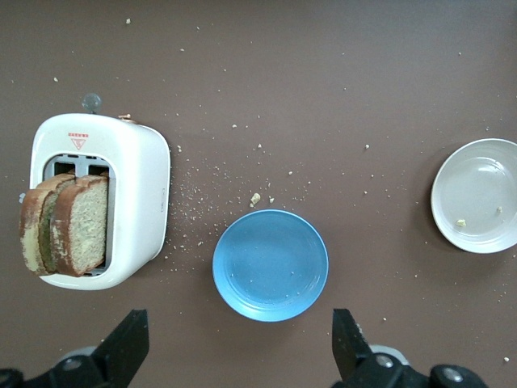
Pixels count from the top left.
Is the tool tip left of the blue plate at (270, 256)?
Yes

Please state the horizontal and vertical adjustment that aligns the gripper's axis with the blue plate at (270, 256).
Move the gripper 2.5 centimetres to the right and 7.6 centimetres down.

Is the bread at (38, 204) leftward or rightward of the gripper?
I'd say left.

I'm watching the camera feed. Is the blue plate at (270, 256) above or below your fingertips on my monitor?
The blue plate at (270, 256) appears above the fingertips in the camera image.

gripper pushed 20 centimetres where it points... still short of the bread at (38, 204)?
No

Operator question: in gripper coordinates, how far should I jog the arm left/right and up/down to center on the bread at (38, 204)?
The sideways and vertical offset from the gripper's axis to the bread at (38, 204) is 21.7 centimetres to the left and 4.2 centimetres up.

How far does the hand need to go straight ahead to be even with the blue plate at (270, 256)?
38.2 centimetres ahead.

